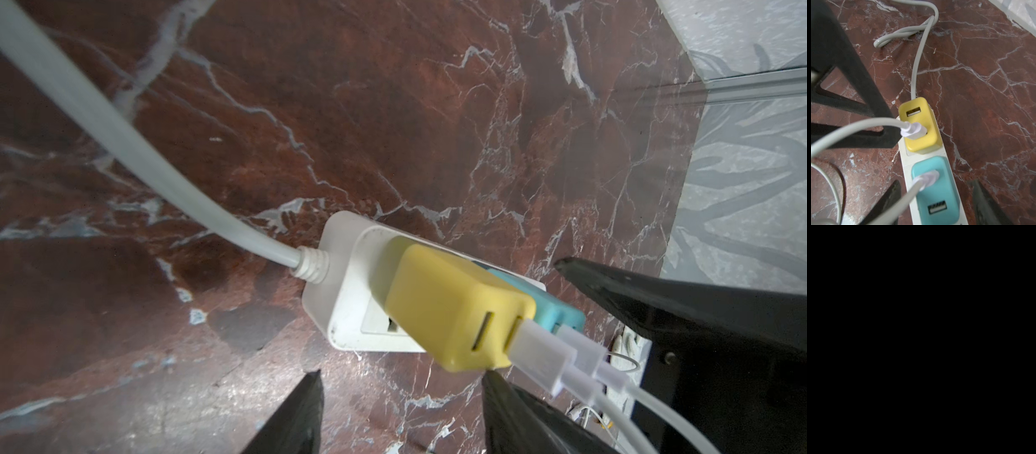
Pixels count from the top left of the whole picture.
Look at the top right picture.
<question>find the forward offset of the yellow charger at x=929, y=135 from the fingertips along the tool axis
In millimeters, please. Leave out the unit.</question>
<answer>16</answer>
